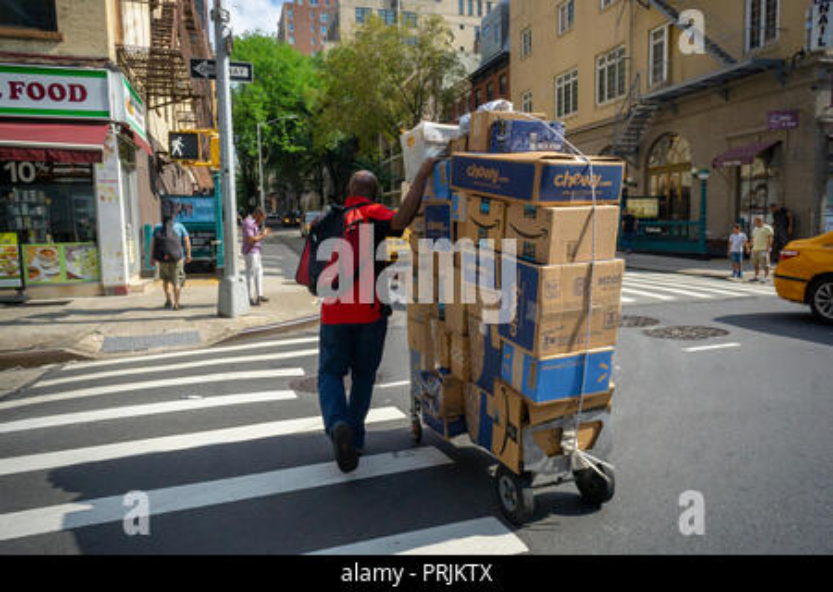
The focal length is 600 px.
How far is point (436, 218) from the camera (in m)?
4.262
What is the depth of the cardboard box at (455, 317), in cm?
404.3
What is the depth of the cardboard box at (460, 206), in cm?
395.2
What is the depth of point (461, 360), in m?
4.082
